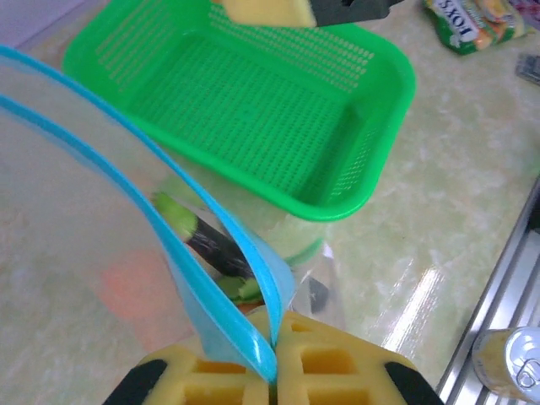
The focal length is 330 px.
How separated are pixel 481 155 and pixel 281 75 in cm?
32.4

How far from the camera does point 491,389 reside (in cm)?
37.3

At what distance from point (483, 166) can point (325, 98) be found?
0.839ft

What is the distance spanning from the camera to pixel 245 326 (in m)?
0.067

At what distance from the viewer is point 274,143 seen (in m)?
0.460

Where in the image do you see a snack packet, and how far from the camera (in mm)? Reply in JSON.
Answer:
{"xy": [462, 24], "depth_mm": 553}

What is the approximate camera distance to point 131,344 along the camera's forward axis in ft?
1.190

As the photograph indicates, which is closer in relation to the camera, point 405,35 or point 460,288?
point 460,288

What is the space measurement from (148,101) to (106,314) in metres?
0.283

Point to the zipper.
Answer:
[169,228]

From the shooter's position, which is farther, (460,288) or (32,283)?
(460,288)

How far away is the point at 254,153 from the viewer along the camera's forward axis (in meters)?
0.452

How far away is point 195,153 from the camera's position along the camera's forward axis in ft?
1.124

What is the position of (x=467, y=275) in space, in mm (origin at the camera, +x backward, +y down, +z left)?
(-427, 95, -257)

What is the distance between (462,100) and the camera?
1.723 feet

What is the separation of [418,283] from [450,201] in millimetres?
130

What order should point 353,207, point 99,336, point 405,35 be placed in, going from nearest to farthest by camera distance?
point 353,207 < point 99,336 < point 405,35

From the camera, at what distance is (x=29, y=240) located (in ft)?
1.276

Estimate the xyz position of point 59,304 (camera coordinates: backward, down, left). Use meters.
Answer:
(-0.369, 0.115, 0.237)
